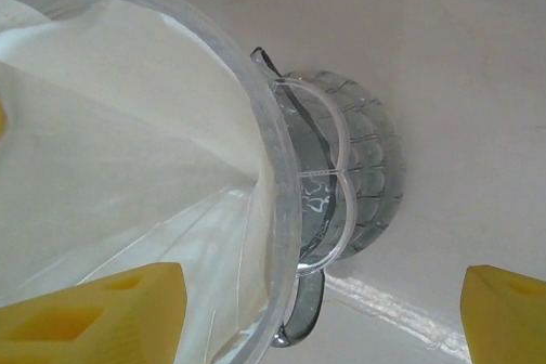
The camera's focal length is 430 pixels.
the filter @ (103, 156) horizontal side vs hand: left
the dripper @ (280, 189) from fingertips, gripper axes (cm): left by 1, then up by 2, then forward by 0
